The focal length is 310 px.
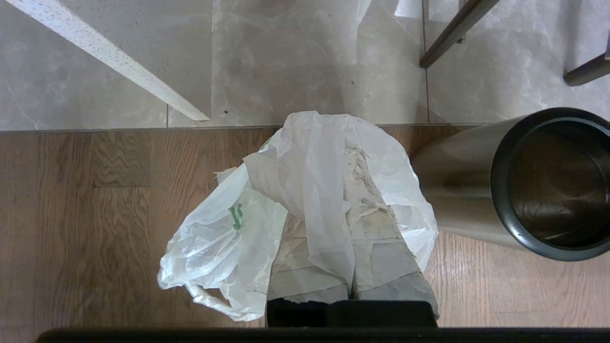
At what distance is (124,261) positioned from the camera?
696mm

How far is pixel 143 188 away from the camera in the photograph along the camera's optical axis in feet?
2.318

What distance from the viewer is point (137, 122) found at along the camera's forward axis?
71.6 centimetres

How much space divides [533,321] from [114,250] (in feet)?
3.217

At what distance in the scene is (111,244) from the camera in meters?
0.698

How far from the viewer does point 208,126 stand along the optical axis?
71.7 centimetres

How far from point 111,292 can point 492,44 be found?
1.088m

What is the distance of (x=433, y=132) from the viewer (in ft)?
2.389

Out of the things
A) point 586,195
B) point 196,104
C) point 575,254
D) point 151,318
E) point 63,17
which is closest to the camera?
point 63,17

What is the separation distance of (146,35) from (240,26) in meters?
0.369

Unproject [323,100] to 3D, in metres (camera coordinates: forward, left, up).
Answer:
(0.728, -0.045, 0.175)

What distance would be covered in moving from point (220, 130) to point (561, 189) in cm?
66.1

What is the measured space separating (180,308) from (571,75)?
109.1 centimetres

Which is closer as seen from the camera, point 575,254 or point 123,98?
point 575,254

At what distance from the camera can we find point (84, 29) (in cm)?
31.9

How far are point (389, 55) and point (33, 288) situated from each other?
3.224 feet

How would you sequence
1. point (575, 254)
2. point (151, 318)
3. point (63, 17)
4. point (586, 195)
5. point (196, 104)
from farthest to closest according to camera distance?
point (151, 318), point (196, 104), point (586, 195), point (575, 254), point (63, 17)

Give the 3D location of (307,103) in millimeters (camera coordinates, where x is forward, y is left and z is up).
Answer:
(726, -5, 168)

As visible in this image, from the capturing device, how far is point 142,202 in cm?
70.5

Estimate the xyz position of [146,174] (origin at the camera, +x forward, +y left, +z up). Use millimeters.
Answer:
(709, 366, -1)

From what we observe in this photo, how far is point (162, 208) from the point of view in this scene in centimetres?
70.4

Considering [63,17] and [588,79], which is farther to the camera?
[588,79]
